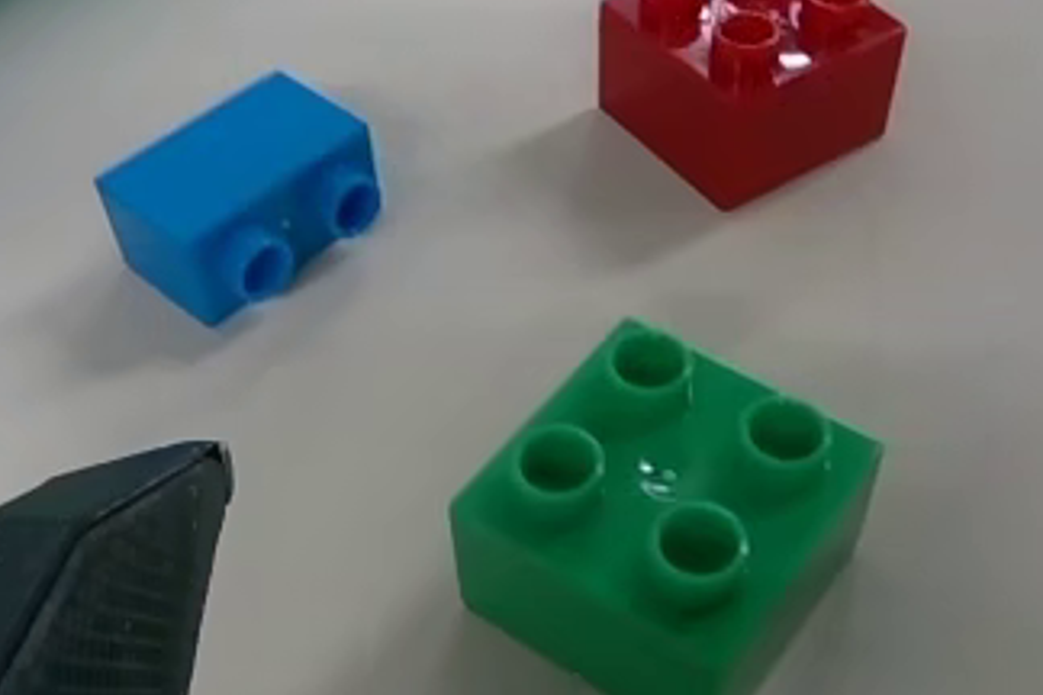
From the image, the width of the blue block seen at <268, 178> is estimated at 3.5 cm.
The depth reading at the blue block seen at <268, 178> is 16.3 cm.
